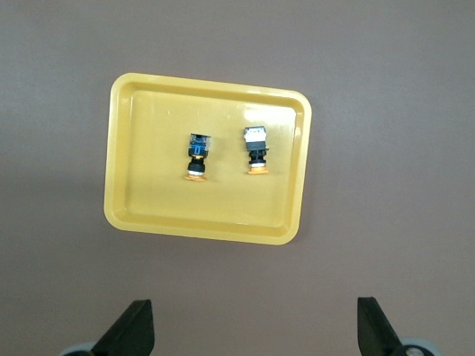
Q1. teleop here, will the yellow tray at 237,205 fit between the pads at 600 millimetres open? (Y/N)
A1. Y

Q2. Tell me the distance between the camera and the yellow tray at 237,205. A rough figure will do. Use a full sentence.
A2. The yellow tray at 237,205 has a depth from the camera of 617 millimetres.

